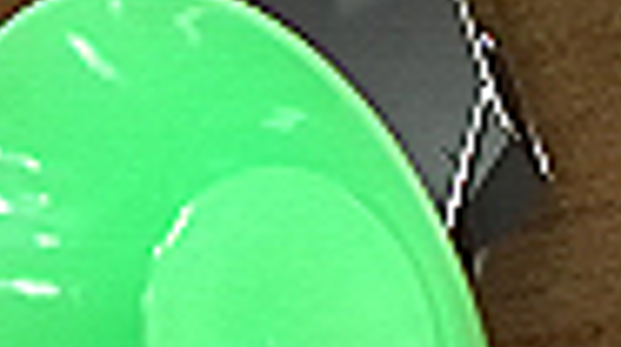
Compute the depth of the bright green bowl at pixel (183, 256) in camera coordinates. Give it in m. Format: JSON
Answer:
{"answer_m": 0.189}
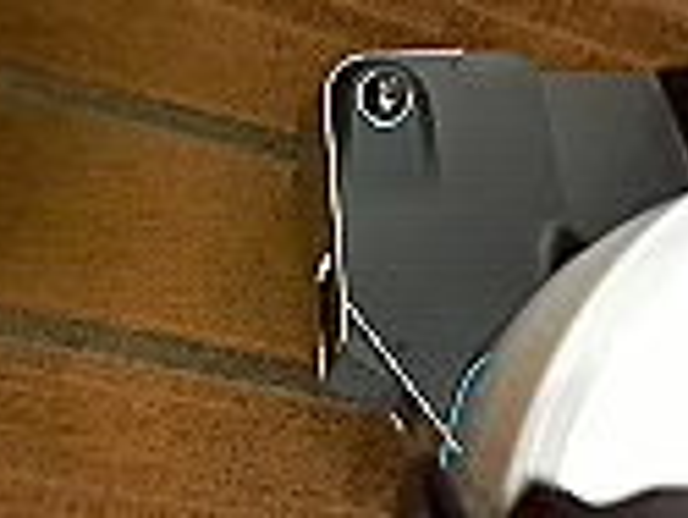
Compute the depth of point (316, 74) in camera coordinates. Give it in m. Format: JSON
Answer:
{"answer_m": 0.756}
